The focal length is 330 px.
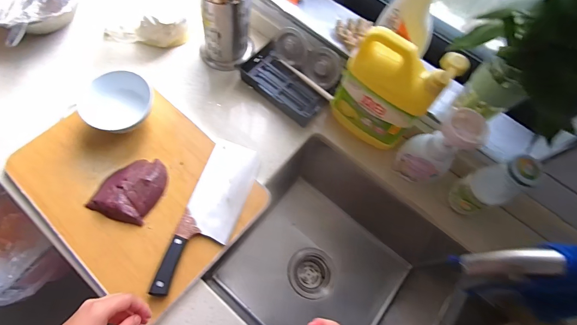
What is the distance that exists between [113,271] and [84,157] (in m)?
0.210

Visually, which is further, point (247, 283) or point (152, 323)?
point (247, 283)

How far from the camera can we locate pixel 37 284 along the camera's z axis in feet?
1.941

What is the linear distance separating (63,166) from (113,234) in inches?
6.24

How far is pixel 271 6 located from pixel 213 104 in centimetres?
24.4

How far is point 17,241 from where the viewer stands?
0.635 metres

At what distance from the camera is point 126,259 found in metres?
0.521

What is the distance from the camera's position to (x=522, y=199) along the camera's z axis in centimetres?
58.3

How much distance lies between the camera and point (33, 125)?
65.5 centimetres

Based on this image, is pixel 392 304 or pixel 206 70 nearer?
pixel 206 70

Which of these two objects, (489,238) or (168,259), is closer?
(168,259)

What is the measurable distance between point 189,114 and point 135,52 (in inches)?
9.01

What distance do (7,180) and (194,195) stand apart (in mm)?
339

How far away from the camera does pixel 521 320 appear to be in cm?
53.2

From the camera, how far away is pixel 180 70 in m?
0.664

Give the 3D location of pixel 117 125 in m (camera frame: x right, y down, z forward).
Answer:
(-0.296, -0.065, 0.537)

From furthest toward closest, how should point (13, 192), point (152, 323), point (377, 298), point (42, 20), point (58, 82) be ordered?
point (377, 298) → point (58, 82) → point (42, 20) → point (13, 192) → point (152, 323)

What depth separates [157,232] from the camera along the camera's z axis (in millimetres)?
536

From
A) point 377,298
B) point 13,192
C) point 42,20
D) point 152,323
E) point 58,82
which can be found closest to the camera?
point 152,323

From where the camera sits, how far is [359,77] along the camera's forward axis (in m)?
0.540

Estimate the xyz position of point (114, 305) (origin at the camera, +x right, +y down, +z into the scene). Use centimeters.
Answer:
(-20.2, 16.5, 36.6)

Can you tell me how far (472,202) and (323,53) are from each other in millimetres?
381

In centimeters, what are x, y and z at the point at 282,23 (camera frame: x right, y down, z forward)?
(-1.5, -29.4, 67.7)
